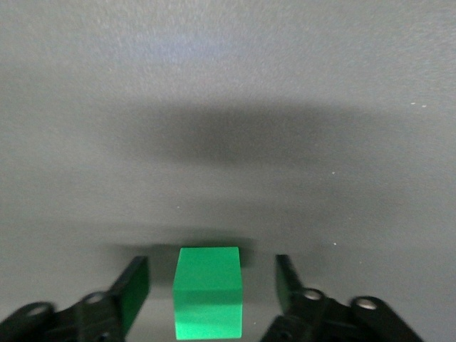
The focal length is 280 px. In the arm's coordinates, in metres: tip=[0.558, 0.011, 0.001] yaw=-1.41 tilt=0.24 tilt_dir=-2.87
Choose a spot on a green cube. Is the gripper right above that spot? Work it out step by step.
Green cube: pixel (208, 281)
Spot straight below the gripper: (212, 278)
Offset right in the image ≈ -0.001 m
Offset up in the image ≈ 0.018 m
Image right, in the arm's axes = (cos(yaw), sin(yaw)) = (cos(-1.41), sin(-1.41)) = (0.160, -0.987)
Image up, in the arm's axes = (-sin(yaw), cos(yaw)) = (0.987, 0.160)
Move = offset right × image right + offset up × image up = -0.001 × (0.160, -0.987) + 0.018 × (0.987, 0.160) = (0.018, 0.004) m
New position = tip + move = (0.558, 0.011) + (0.018, 0.004) = (0.576, 0.015) m
Length of the move = √(0.018² + 0.004²) = 0.018 m
Lined up (within 0.02 m)? 0.018 < 0.02, so yes
